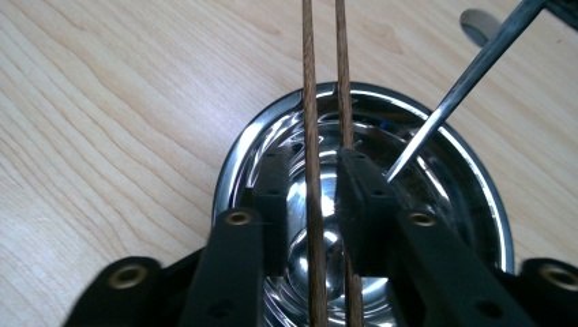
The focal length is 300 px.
1. i need the depth for the steel bowl seen at x=436, y=149
In inches, please. Round it. Answer in JSON.
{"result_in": 6}
2. I'd like the distance from the camera to the spot at pixel x=117, y=101. In inches, please. Round it. Answer in JSON.
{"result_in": 7}
3. How far does the spot at pixel x=432, y=169 lie from the point of view of this shot in inches? Round it. Answer in JSON.
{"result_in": 6}
